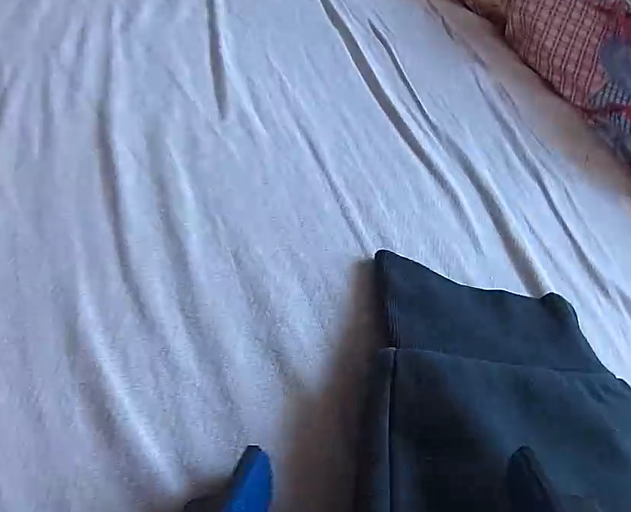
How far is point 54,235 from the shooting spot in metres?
0.129

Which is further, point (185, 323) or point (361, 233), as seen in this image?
point (361, 233)

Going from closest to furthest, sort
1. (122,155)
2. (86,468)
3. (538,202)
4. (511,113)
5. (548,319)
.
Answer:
(86,468) → (122,155) → (548,319) → (538,202) → (511,113)

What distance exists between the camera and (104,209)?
142 millimetres

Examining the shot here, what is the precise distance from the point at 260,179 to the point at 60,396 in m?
0.108

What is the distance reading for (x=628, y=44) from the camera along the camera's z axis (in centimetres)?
37.6

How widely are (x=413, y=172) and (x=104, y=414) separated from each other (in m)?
0.179

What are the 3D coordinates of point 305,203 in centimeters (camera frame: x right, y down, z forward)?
(-0.4, -2.1, 18.3)

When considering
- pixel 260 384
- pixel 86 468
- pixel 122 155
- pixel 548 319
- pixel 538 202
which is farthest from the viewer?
pixel 538 202

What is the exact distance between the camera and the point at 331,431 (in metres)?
0.133

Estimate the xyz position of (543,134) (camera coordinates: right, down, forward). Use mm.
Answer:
(183, -108, 347)

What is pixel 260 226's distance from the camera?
167mm

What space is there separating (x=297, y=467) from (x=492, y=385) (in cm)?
7.1

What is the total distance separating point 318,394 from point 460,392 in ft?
0.146

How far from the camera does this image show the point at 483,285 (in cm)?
20.3

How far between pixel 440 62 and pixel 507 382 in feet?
0.875

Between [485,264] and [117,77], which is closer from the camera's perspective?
[117,77]

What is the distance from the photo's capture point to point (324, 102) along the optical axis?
229 mm

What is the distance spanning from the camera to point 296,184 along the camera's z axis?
7.36 inches

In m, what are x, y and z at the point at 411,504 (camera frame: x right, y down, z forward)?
(0.025, 0.067, 0.112)

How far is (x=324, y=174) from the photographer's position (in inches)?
7.79

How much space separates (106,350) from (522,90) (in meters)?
0.404

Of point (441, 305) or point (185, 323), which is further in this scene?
point (441, 305)
